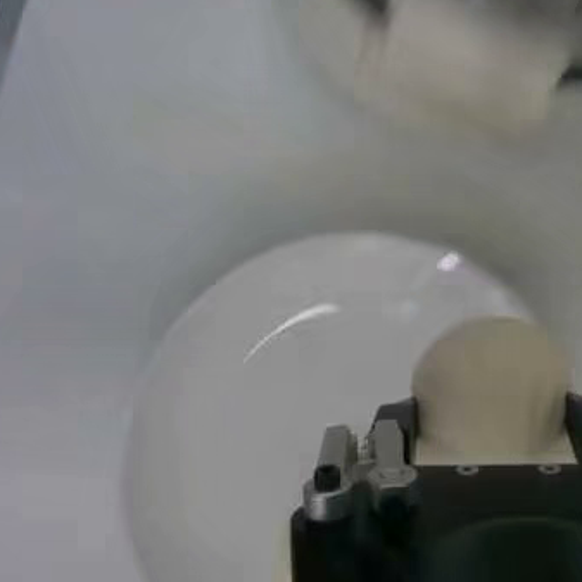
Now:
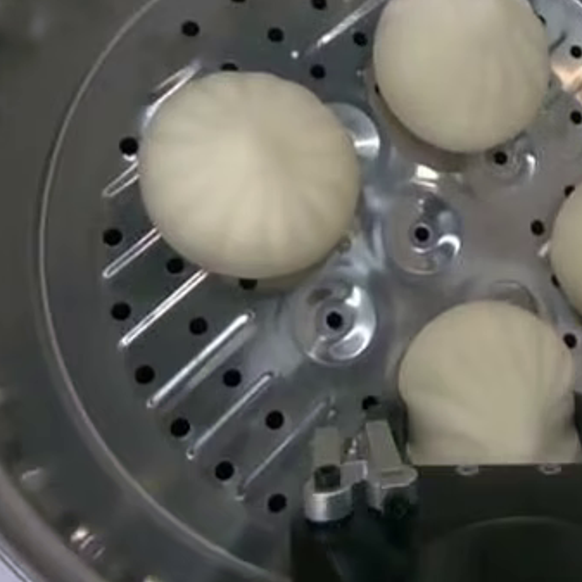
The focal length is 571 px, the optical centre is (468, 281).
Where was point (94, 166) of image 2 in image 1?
out of view
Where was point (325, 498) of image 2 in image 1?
on the gripper
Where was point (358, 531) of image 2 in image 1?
on the gripper
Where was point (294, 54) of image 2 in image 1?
out of view
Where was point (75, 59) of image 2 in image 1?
out of view
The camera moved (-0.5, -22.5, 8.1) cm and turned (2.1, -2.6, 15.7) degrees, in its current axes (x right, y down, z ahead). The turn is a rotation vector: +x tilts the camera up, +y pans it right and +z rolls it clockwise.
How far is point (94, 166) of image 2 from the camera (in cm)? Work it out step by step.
Same point in image 1: out of view, so can't triangulate
Depth by eye ~ 21.4 cm
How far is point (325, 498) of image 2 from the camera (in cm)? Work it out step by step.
Same point in image 1: it moves with the camera, so can't triangulate
Depth by eye ~ 14.2 cm
